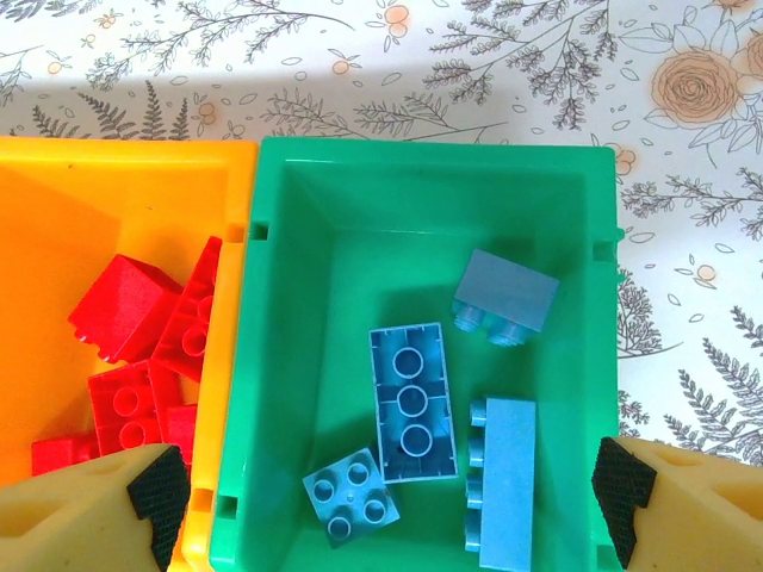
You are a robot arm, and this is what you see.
Operator: With a gradient filter shading the lower part of the frame, which of the red lego at pixel x=125, y=309 or the blue lego at pixel x=414, y=422 receives heavier shading? Format: JSON
Robot: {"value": "the blue lego"}
Operator: If you faced the camera, which of your ears, right or left, would be nearer to the studded blue brick at pixel x=504, y=297? Format: JSON
Robot: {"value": "left"}
Operator: In a swap of the red lego at pixel x=125, y=309 and the blue lego at pixel x=414, y=422, is the red lego at pixel x=125, y=309's trip across the image toward the left or right? Format: JSON
Robot: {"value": "right"}
Operator: Rotating the image by a full turn, which half holds the red lego at pixel x=125, y=309, left or right? Format: JSON
Robot: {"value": "left"}
